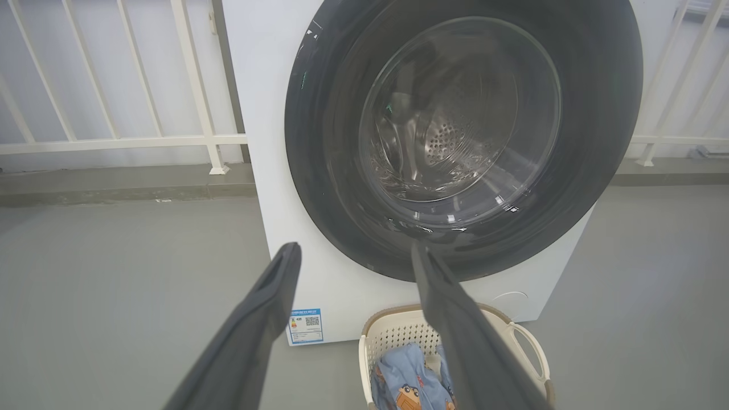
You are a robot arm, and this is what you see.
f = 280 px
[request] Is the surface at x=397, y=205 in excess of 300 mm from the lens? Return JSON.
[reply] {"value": true}
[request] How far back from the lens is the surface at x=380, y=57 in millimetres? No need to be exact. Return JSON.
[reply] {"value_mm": 342}
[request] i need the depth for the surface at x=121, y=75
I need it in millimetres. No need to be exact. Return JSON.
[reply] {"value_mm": 957}
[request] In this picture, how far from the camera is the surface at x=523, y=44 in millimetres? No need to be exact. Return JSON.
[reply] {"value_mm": 349}
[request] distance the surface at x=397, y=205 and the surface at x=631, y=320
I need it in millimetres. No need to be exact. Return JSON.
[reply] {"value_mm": 713}
